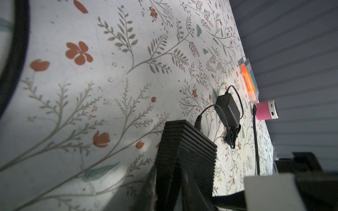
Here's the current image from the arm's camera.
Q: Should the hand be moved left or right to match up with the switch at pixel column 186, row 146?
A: Right
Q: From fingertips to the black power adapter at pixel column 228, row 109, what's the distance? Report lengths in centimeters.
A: 15.9 cm
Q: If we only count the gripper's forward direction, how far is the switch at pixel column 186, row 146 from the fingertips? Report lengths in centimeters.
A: 2.0 cm
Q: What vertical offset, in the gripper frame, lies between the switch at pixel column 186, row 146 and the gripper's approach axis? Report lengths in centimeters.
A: Up 0.7 cm
